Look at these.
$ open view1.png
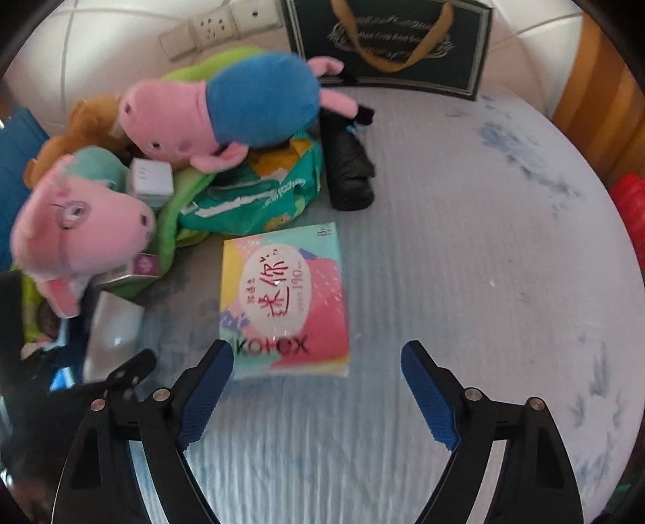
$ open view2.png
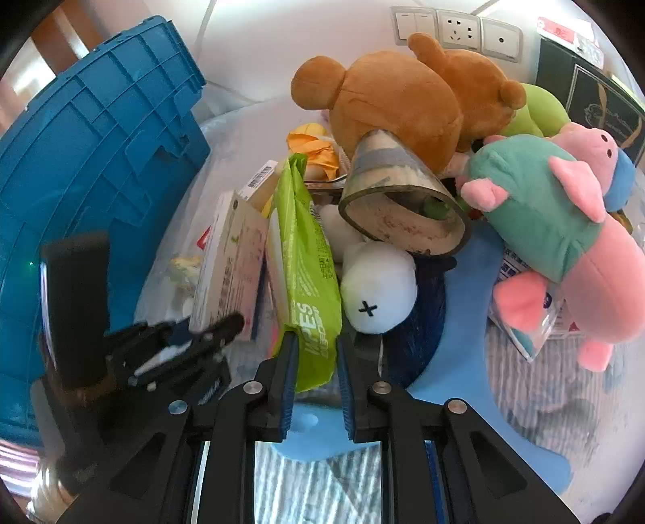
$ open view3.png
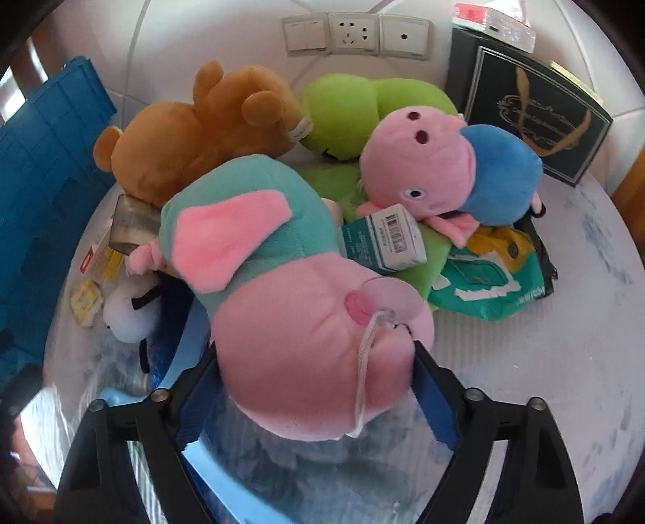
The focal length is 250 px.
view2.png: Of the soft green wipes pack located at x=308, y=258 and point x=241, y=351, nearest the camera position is the soft green wipes pack located at x=308, y=258.
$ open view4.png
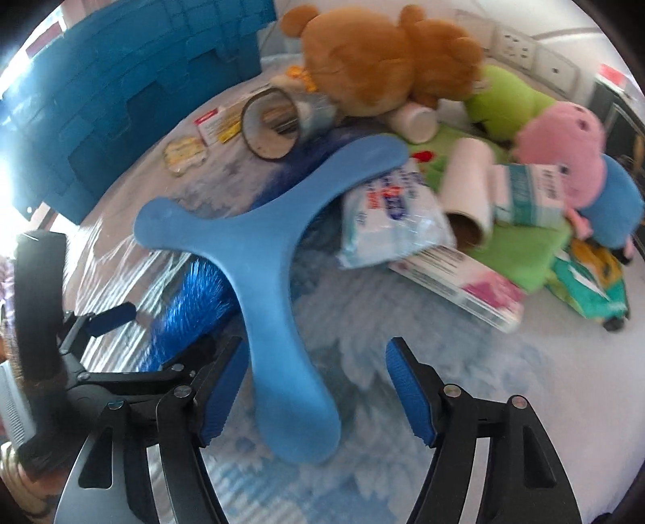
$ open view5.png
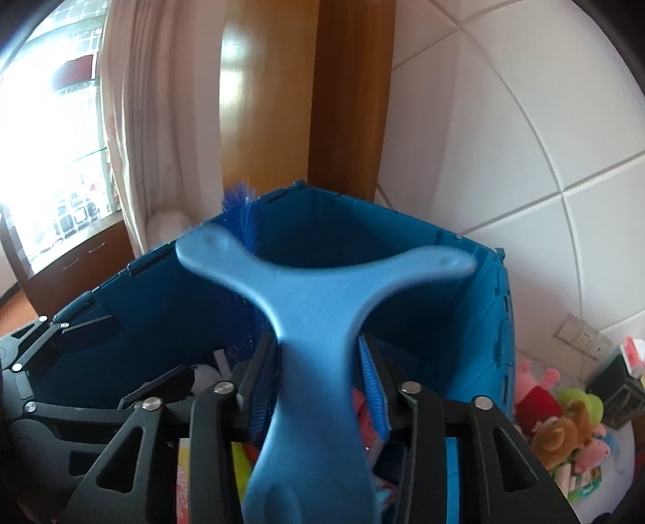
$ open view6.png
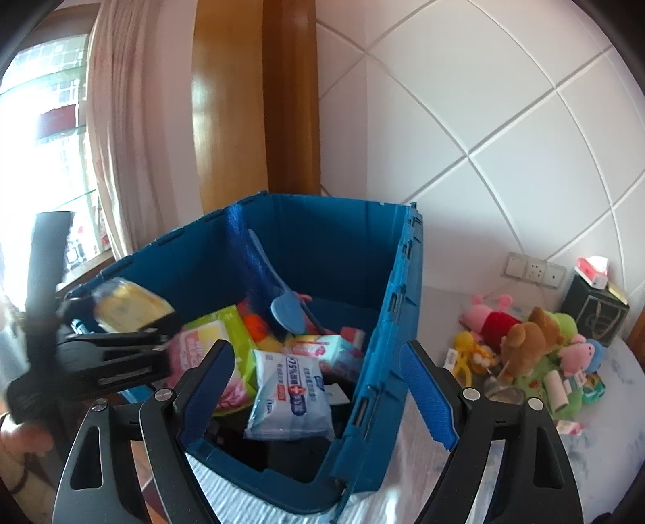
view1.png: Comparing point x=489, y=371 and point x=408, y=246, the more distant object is point x=408, y=246.
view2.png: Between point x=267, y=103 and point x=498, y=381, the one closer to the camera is point x=498, y=381.
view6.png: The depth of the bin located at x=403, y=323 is 0.20 m.
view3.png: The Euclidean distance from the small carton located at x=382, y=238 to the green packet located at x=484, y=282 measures 0.10 m.
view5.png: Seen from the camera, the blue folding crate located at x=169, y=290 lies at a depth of 0.28 m.
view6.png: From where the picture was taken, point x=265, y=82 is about 0.53 m away.
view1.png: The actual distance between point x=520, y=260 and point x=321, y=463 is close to 0.20 m.
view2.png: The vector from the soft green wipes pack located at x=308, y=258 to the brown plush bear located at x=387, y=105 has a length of 0.11 m.
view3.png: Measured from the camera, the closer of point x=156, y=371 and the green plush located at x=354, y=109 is point x=156, y=371.
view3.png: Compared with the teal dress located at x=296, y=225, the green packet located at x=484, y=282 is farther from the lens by 0.05 m.
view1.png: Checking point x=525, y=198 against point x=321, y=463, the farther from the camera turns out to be point x=525, y=198.
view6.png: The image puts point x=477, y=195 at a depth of 0.58 m.
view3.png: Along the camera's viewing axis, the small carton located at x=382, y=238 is 0.15 m out.
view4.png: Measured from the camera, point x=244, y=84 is 0.39 m away.
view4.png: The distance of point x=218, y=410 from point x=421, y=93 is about 0.29 m.
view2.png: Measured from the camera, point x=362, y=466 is 0.15 m away.
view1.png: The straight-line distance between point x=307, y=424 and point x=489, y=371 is 0.12 m.
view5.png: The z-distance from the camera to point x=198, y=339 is 0.34 m.
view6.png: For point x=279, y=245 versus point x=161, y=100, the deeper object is point x=161, y=100.
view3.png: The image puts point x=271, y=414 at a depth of 0.09 m.
